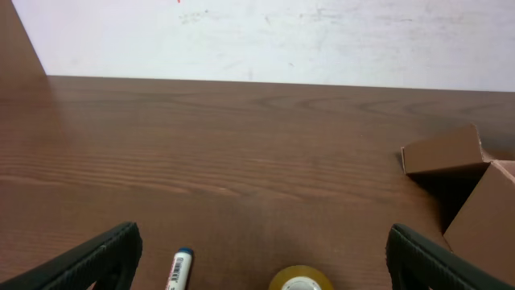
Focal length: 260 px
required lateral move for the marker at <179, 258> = left
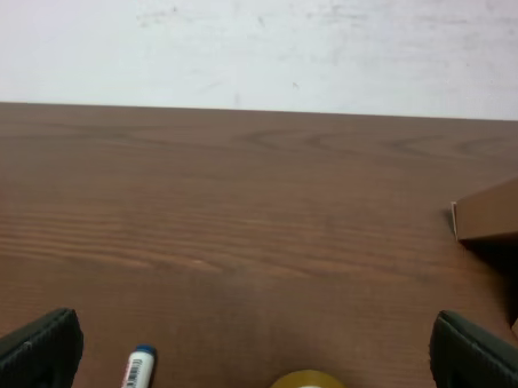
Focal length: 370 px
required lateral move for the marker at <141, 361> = left
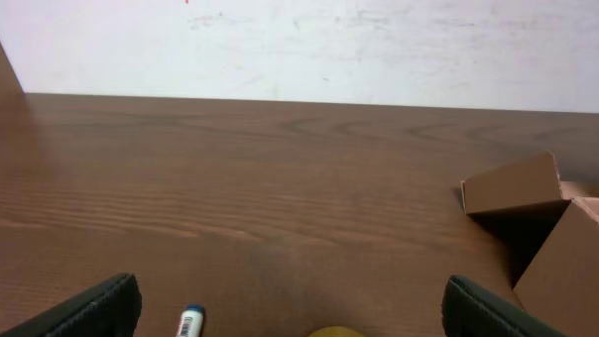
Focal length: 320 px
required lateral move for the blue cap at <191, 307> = left
